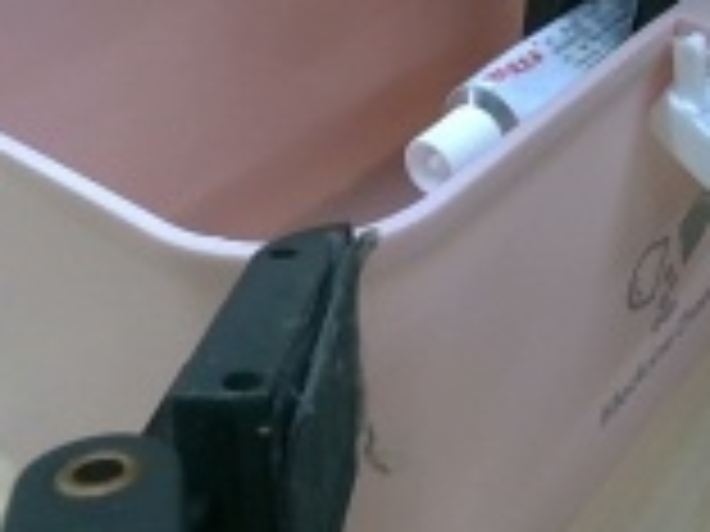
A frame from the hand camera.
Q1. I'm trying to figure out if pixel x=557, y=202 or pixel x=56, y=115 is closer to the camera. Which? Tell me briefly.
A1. Should be pixel x=557, y=202.

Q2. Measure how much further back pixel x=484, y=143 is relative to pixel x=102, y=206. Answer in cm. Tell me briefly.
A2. Estimated 7.7 cm.

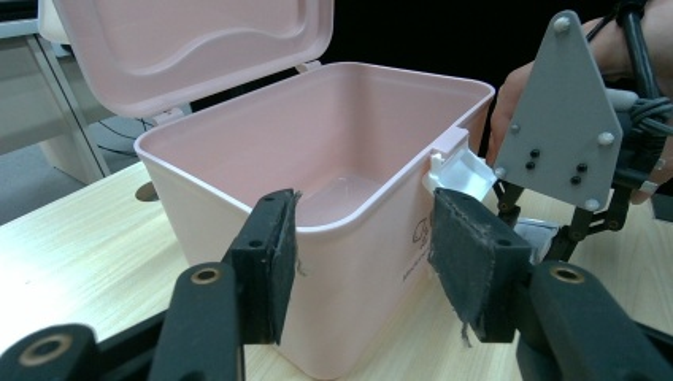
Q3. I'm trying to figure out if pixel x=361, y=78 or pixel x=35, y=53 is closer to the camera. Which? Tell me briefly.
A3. Should be pixel x=361, y=78.

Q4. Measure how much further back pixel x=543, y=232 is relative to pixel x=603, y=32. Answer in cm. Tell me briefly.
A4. Estimated 9.1 cm.

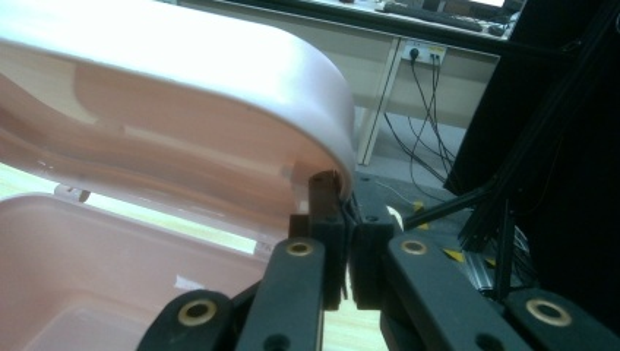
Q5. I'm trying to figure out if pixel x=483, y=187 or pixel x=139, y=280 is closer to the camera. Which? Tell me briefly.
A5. Should be pixel x=139, y=280.

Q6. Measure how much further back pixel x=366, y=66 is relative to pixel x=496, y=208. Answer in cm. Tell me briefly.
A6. Estimated 28.7 cm.

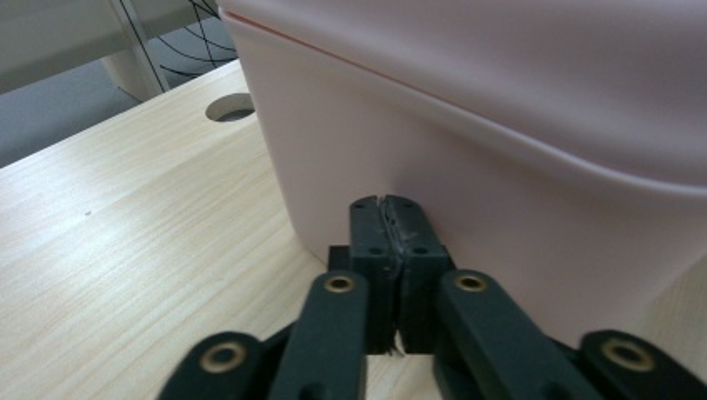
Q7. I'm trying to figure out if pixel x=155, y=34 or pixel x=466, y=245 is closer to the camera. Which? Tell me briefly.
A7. Should be pixel x=466, y=245.

